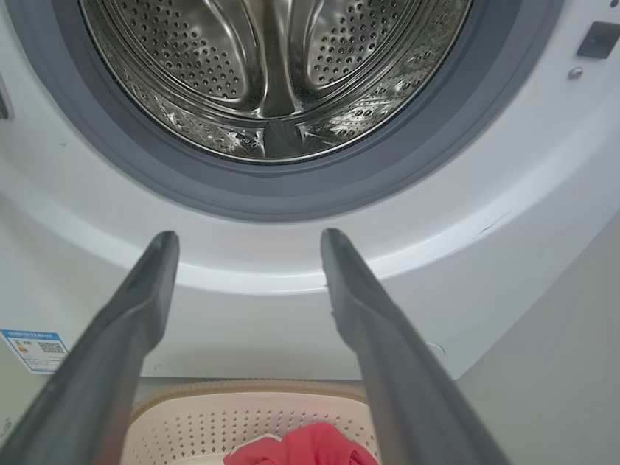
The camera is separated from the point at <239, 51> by 57.0 cm.
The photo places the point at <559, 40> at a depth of 25.0 cm.
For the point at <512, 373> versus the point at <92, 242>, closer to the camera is the point at <92, 242>.
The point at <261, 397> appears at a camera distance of 38.7 cm.
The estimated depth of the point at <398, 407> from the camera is 6.4 cm.
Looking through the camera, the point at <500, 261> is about 37.0 cm away.
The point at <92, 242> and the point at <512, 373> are 63.5 cm apart.
